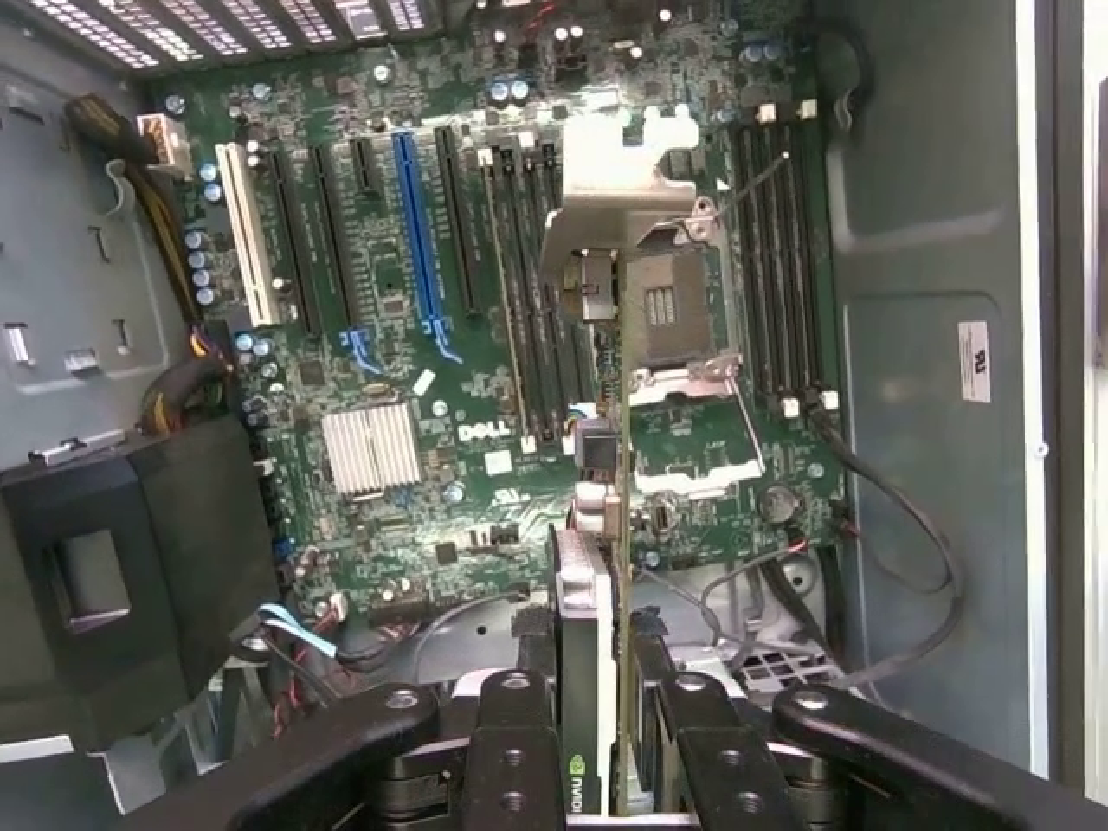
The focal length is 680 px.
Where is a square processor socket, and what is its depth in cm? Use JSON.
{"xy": [667, 286], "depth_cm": 35.0}
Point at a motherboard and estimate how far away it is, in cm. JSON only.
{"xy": [371, 191], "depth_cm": 33.4}
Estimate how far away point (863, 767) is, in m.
0.09
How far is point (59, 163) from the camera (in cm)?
26.2
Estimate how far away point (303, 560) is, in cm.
35.5
